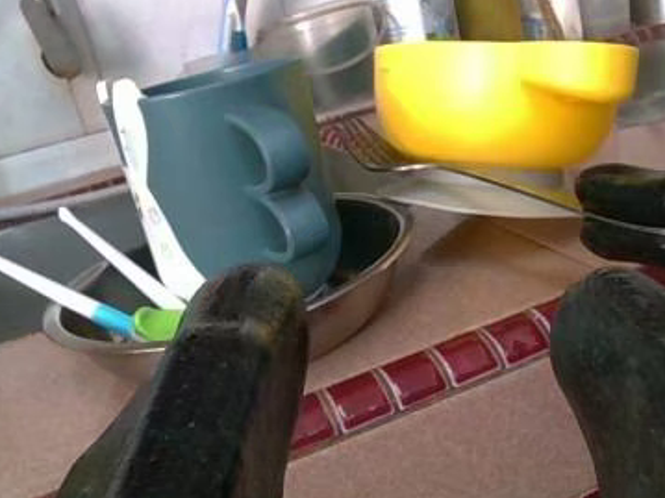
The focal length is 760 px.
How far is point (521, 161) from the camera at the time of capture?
29.1 centimetres

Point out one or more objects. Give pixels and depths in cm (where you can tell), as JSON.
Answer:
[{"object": "steel dish", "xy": [334, 282]}, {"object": "teal mug", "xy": [234, 169], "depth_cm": 26.4}]

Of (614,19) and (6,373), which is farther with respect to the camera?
(614,19)

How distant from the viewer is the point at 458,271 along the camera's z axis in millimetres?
303

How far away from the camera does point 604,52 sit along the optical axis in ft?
0.831

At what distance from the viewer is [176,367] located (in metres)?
0.074

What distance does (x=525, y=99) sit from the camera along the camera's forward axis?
0.273m

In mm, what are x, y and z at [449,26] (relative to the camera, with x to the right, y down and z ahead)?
(114, -218, 722)

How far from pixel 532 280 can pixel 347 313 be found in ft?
0.238

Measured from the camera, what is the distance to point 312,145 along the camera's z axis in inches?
11.17

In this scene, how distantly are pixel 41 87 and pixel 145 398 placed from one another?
697 millimetres

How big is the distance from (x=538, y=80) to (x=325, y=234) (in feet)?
0.313

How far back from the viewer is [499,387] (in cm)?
24.6

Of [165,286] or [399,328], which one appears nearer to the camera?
[399,328]

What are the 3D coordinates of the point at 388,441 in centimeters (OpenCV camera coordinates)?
(1.8, 6.1, 23.8)

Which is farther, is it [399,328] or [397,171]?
[397,171]

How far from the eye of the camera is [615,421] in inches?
3.36

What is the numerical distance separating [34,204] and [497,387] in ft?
1.718
